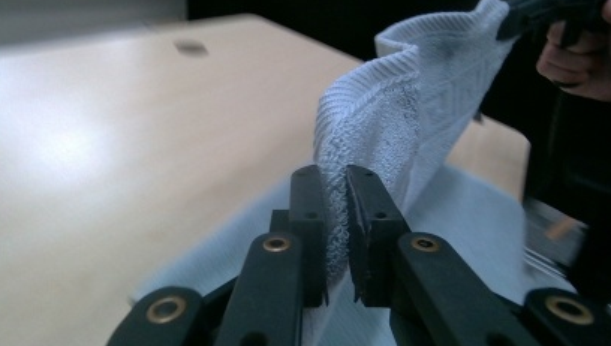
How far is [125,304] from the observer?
0.673 feet

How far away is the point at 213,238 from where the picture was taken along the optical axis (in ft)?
0.843

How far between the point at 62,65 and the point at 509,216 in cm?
56.8

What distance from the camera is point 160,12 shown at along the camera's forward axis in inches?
67.62

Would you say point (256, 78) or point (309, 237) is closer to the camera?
point (309, 237)

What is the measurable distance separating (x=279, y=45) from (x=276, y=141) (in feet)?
1.030

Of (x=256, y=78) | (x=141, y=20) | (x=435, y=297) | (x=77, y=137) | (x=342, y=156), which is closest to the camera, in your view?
(x=435, y=297)

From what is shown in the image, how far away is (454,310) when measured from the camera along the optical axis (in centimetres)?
5.2

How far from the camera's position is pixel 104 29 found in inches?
59.04

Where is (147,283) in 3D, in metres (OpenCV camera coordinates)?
(-0.107, 0.075, 0.218)

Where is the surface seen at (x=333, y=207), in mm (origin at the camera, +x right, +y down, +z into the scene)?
(9, 11, 106)

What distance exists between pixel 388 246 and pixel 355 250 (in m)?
0.014

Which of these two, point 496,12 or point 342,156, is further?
point 496,12

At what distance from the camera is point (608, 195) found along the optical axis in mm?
370

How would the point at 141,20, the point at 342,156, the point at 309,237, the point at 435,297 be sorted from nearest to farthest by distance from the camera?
the point at 435,297 → the point at 309,237 → the point at 342,156 → the point at 141,20

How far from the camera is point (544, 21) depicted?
0.265 metres

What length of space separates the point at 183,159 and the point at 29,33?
4.780ft

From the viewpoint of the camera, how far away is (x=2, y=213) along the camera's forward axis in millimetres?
232

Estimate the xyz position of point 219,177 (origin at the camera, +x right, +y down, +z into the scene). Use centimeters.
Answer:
(-8.3, 0.4, 31.0)

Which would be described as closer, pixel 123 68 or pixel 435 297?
pixel 435 297

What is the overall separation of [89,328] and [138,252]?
5.6cm

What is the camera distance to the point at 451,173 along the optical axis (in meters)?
0.403

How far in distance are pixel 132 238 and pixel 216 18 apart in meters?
1.379
